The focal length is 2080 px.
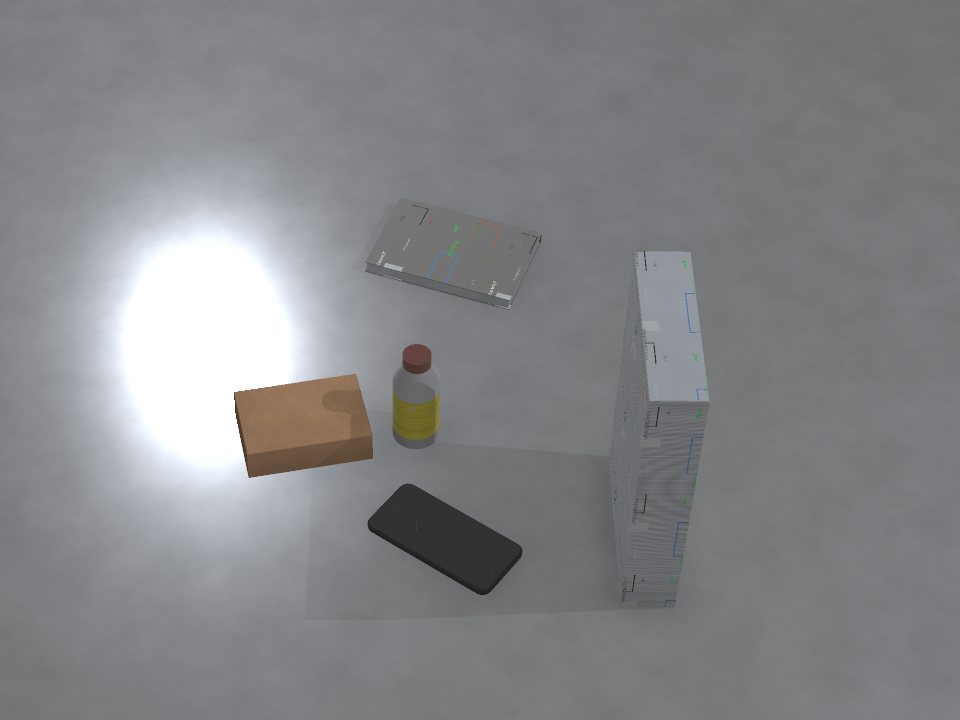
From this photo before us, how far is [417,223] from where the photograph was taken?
7.902ft

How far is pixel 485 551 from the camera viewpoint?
2088mm

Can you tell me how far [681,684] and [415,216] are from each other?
691mm

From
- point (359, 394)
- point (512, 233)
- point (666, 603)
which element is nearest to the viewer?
point (666, 603)

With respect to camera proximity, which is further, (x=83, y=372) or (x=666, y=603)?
(x=83, y=372)

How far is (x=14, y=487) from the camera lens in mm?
2135

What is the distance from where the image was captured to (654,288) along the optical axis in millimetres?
1936

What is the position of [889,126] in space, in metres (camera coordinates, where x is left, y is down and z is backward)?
(-0.508, -0.289, -2.582)

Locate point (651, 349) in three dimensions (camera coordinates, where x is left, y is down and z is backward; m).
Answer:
(-0.155, -0.009, -1.881)

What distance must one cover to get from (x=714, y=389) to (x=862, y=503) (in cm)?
21.1

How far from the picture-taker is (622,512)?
204.8 cm

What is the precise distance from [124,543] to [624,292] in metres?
0.643

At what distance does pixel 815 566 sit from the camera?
210.0 cm

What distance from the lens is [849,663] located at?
2.019 metres

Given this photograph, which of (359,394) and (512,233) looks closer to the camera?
(359,394)

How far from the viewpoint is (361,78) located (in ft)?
8.569

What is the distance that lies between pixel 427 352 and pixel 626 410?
0.228m
